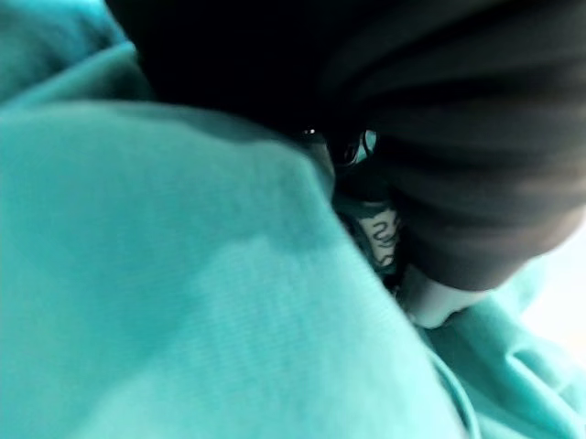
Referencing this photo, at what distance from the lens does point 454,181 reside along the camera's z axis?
0.211ft

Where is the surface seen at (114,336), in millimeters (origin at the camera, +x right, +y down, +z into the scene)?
(-37, 22, 55)

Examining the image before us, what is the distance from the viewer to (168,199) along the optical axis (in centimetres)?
6.2

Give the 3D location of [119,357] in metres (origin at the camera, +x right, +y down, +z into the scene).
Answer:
(-0.035, 0.025, 0.054)

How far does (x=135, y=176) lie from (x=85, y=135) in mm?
14

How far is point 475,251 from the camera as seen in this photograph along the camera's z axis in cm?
7.9

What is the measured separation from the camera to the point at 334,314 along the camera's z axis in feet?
0.20

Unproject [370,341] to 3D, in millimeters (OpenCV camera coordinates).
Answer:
(15, 25, 61)

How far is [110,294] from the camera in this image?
0.187 ft

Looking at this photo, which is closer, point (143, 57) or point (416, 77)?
point (416, 77)

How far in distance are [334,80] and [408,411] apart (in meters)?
0.08

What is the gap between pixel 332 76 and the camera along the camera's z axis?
6.3 cm

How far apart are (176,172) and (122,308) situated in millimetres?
31

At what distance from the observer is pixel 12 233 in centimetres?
5.6

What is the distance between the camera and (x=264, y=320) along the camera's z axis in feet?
0.20

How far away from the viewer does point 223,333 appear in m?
0.06

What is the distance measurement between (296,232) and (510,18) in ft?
0.17

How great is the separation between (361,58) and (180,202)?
0.158ft

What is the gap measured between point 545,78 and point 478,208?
0.03 m
